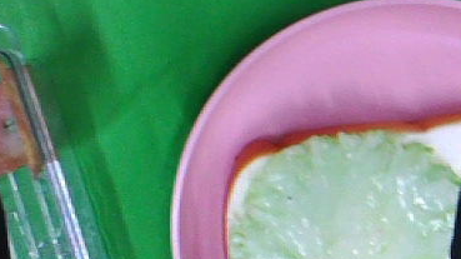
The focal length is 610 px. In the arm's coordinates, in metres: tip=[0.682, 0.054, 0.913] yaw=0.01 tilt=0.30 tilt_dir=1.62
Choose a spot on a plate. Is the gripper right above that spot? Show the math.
Plate: pixel (396, 56)
Going straight down, the gripper lands at: (225, 114)
Offset right in the picture ≈ 0.079 m
Offset up in the picture ≈ 0.027 m
Picture right, in the arm's axes = (cos(yaw), sin(yaw)) = (cos(0.01), sin(0.01)) = (1.000, 0.010)
Picture up, in the arm's axes = (-sin(yaw), cos(yaw)) = (-0.010, 1.000)
Move = offset right × picture right + offset up × picture up = 0.079 × (1.000, 0.010) + 0.027 × (-0.010, 1.000) = (0.079, 0.028) m
Goal = tip + move = (0.682, 0.054) + (0.079, 0.028) = (0.761, 0.082) m
Distance to move = √(0.079² + 0.028²) = 0.084 m
Lined up (within 0.02 m)? 0.084 ≥ 0.02, so no
